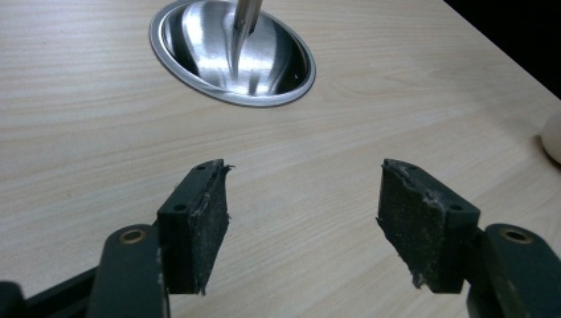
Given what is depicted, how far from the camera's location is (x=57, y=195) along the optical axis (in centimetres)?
13.8

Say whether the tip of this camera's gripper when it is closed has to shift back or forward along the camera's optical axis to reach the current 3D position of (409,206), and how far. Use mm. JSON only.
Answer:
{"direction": "back", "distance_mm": 31}

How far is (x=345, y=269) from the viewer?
168mm

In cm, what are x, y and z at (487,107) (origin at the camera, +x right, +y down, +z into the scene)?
(26.6, -6.6, 36.6)

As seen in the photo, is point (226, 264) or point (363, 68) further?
point (363, 68)

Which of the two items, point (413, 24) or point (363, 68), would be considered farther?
point (413, 24)

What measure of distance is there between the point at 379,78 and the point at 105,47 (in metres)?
0.255

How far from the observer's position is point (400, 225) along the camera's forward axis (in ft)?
0.289

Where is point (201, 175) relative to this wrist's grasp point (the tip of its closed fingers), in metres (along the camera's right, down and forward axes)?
(-0.034, -0.002, -0.025)

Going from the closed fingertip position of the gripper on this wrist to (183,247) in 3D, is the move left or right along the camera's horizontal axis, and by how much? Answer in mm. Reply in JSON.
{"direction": "left", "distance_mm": 33}

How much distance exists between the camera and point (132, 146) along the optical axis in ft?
0.544

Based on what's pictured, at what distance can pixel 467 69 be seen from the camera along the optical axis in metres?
0.416

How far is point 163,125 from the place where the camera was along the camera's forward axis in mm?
181

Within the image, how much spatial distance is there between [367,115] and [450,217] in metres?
0.207

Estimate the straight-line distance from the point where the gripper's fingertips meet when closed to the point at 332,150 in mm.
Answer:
113

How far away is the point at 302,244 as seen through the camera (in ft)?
0.550

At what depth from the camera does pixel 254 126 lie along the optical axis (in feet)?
0.682

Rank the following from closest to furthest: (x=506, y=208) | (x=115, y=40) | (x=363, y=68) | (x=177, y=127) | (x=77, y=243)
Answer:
(x=77, y=243)
(x=177, y=127)
(x=115, y=40)
(x=506, y=208)
(x=363, y=68)

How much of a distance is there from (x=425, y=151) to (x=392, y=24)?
0.243m

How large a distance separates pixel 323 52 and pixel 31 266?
283 mm

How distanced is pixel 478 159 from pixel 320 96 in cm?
17.6

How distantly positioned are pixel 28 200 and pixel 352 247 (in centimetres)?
17.2

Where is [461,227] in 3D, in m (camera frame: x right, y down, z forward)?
(0.043, 0.016, 0.067)

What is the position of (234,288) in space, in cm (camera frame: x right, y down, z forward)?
(-2.3, 6.4, 14.1)

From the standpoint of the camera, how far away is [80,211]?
0.137m

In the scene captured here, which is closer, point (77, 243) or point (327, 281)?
point (77, 243)

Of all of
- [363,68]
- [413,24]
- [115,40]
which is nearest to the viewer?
[115,40]
